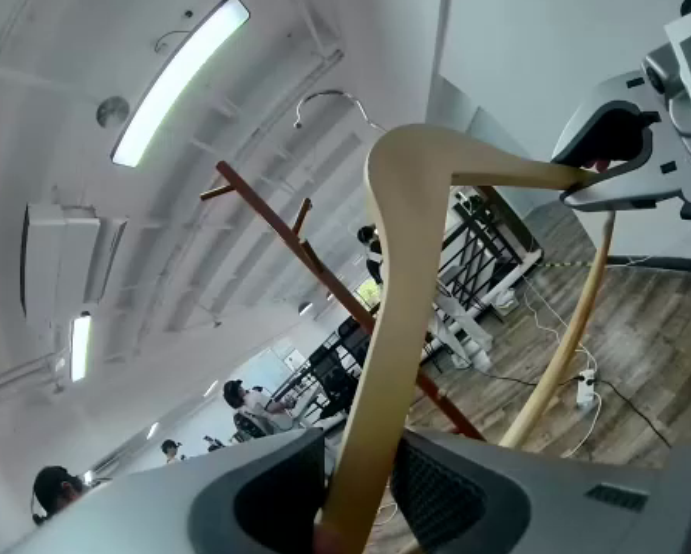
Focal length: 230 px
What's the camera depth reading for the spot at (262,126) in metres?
About 2.36 m.

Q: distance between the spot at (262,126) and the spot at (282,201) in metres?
Estimated: 1.76 m.

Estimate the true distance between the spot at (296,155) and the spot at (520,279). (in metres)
About 3.63 m, straight-line.

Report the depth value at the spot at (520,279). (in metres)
About 2.58 m.

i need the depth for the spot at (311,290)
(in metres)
Looks like 4.97 m.

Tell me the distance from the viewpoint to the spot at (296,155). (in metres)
Estimated at 3.51 m.

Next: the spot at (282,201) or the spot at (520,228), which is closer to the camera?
The spot at (520,228) is closest.

